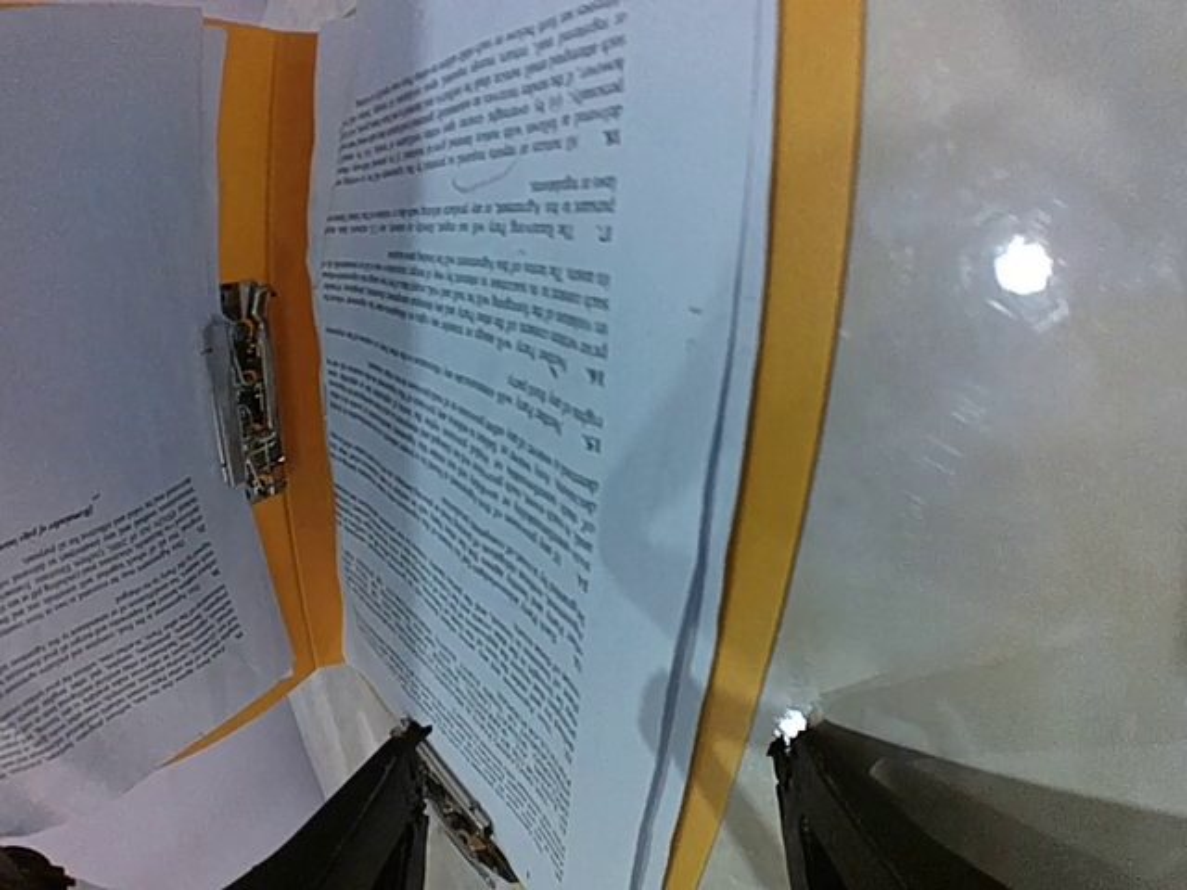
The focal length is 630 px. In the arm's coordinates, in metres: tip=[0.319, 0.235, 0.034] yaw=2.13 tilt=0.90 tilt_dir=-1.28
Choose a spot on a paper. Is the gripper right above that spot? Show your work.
Paper: at (538, 305)
Spot straight below the gripper: (705, 709)
Gap right in the image ≈ -0.043 m
Gap up in the image ≈ 0.072 m
Image right, in the arm's axes = (cos(yaw), sin(yaw)) = (cos(2.13), sin(2.13)) = (-0.531, 0.848)
Image up, in the arm's axes = (-sin(yaw), cos(yaw)) = (-0.848, -0.531)
Move = gap right × image right + gap up × image up = -0.043 × (-0.531, 0.848) + 0.072 × (-0.848, -0.531) = (-0.038, -0.075) m
Target = tip + move = (0.319, 0.235) + (-0.038, -0.075) = (0.281, 0.160) m
Distance to move = √((-0.038)² + (-0.075)²) = 0.084 m
Lined up (within 0.02 m)? 0.084 ≥ 0.02, so no
